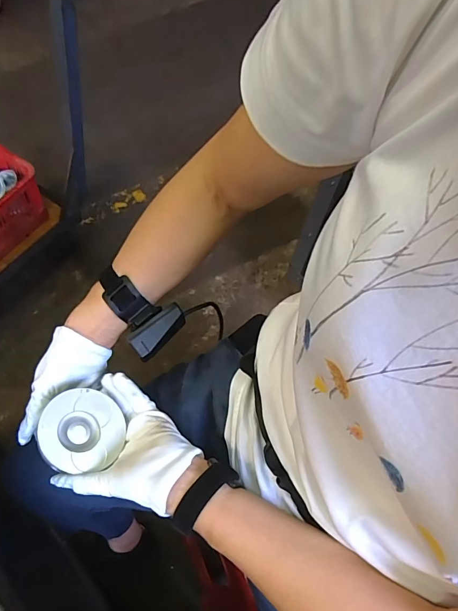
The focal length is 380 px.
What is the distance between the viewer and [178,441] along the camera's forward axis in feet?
1.091

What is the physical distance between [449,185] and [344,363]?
8.3cm

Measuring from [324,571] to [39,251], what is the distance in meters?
1.208

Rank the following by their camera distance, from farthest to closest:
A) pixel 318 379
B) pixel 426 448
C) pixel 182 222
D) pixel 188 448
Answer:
pixel 182 222
pixel 188 448
pixel 318 379
pixel 426 448

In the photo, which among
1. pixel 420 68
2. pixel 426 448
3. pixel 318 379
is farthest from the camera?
pixel 318 379

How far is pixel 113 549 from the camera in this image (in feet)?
2.210

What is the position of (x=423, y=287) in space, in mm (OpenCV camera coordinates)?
(79, -2, 183)

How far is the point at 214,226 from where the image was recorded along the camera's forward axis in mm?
411

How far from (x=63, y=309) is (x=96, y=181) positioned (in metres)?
0.609

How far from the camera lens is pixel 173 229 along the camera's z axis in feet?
1.311

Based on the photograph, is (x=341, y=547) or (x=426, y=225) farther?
(x=341, y=547)

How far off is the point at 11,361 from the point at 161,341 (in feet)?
2.802

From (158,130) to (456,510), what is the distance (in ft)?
5.843

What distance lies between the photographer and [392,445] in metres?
0.189

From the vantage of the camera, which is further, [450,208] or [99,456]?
[99,456]

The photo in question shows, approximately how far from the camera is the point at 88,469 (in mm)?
340

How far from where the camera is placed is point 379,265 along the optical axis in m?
0.198

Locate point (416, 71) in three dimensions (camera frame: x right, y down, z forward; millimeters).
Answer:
(72, -87, 201)

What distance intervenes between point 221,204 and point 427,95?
22.4 centimetres

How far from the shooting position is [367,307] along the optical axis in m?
0.200

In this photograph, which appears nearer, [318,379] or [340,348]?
[340,348]

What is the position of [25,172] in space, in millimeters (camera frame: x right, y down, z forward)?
(-587, -348, 1106)

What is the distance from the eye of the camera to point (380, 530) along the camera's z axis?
0.782ft
